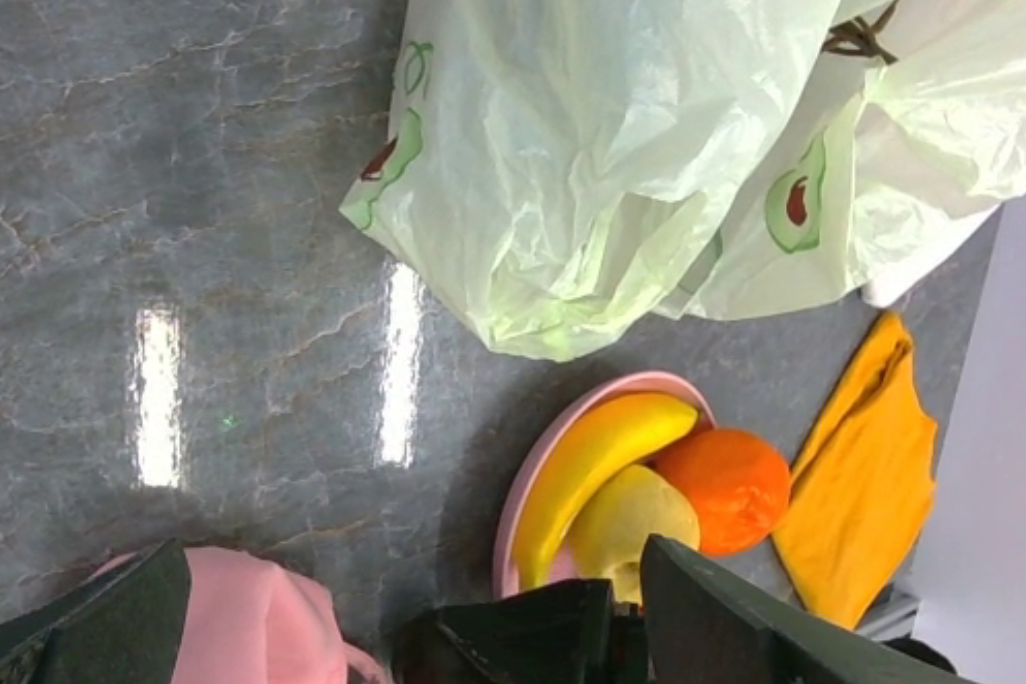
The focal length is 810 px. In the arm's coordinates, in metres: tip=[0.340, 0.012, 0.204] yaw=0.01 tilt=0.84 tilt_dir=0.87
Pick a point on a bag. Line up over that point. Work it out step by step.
Bag: at (589, 106)
Where the gripper would land: (106, 390)
Offset right in the image ~ 0.149 m
Offset up in the image ~ 0.099 m
Image right, in the arm's axes = (cos(yaw), sin(yaw)) = (cos(0.01), sin(0.01)) = (1.000, 0.010)
Image up, in the arm's axes = (-sin(yaw), cos(yaw)) = (-0.010, 1.000)
Move = offset right * image right + offset up * image up = 0.149 * (1.000, 0.010) + 0.099 * (-0.010, 1.000) = (0.148, 0.100) m
Target = tip + move = (0.340, 0.012) + (0.148, 0.100) = (0.488, 0.112) m
Distance to move = sqrt(0.148**2 + 0.100**2) = 0.179 m
Lined up before the move (within 0.02 m)? 0.179 >= 0.02, so no
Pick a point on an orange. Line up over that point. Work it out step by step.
Orange: at (731, 474)
Where the gripper would land: (106, 390)
Offset right in the image ~ 0.338 m
Offset up in the image ~ -0.084 m
Image right, in the arm's axes = (cos(yaw), sin(yaw)) = (cos(0.01), sin(0.01)) = (1.000, 0.010)
Image up, in the arm's axes = (-sin(yaw), cos(yaw)) = (-0.010, 1.000)
Move = offset right * image right + offset up * image up = 0.338 * (1.000, 0.010) + (-0.084) * (-0.010, 1.000) = (0.339, -0.081) m
Target = tip + move = (0.340, 0.012) + (0.339, -0.081) = (0.679, -0.069) m
Distance to move = sqrt(0.339**2 + (-0.081)**2) = 0.349 m
Lined up before the move (within 0.02 m)? 0.349 >= 0.02, so no
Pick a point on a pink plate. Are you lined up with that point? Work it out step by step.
Pink plate: at (653, 381)
Where the gripper would land: (106, 390)
Offset right in the image ~ 0.301 m
Offset up in the image ~ -0.029 m
Image right, in the arm's axes = (cos(yaw), sin(yaw)) = (cos(0.01), sin(0.01)) = (1.000, 0.010)
Image up, in the arm's axes = (-sin(yaw), cos(yaw)) = (-0.010, 1.000)
Move = offset right * image right + offset up * image up = 0.301 * (1.000, 0.010) + (-0.029) * (-0.010, 1.000) = (0.301, -0.026) m
Target = tip + move = (0.340, 0.012) + (0.301, -0.026) = (0.641, -0.014) m
Distance to move = sqrt(0.301**2 + (-0.026)**2) = 0.302 m
Lined up (within 0.02 m)? 0.302 >= 0.02, so no
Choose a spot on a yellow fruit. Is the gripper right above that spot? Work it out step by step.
Yellow fruit: at (630, 426)
Where the gripper would land: (106, 390)
Offset right in the image ~ 0.272 m
Offset up in the image ~ -0.050 m
Image right, in the arm's axes = (cos(yaw), sin(yaw)) = (cos(0.01), sin(0.01)) = (1.000, 0.010)
Image up, in the arm's axes = (-sin(yaw), cos(yaw)) = (-0.010, 1.000)
Move = offset right * image right + offset up * image up = 0.272 * (1.000, 0.010) + (-0.050) * (-0.010, 1.000) = (0.273, -0.047) m
Target = tip + move = (0.340, 0.012) + (0.273, -0.047) = (0.613, -0.035) m
Distance to move = sqrt(0.273**2 + (-0.047)**2) = 0.277 m
Lined up (within 0.02 m)? 0.277 >= 0.02, so no
